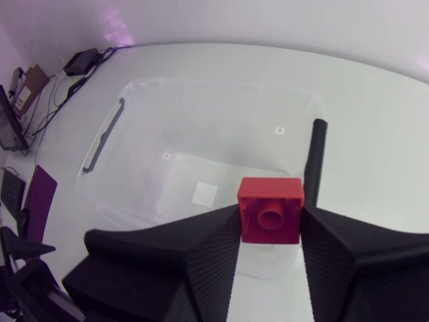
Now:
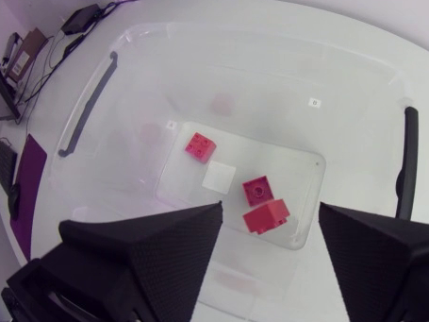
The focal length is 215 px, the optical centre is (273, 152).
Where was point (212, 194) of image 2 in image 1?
[200, 207]
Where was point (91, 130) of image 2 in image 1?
[99, 162]
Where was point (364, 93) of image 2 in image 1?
[296, 116]
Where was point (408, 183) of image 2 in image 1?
[313, 170]
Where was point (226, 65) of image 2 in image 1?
[202, 107]
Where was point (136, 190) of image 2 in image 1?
[139, 208]
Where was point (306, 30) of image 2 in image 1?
[274, 70]
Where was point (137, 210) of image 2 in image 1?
[140, 224]
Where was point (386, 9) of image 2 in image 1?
[343, 40]
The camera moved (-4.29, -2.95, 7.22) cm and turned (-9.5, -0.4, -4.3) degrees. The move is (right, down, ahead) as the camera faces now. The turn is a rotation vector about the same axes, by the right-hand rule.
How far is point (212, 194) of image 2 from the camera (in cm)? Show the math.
Same point in image 1: (200, 207)
Lens distortion: too large to triangulate
Depth ≈ 28.5 cm
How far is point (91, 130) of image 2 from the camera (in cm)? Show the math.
Same point in image 1: (99, 162)
Lens distortion: too large to triangulate
Depth ≈ 32.8 cm
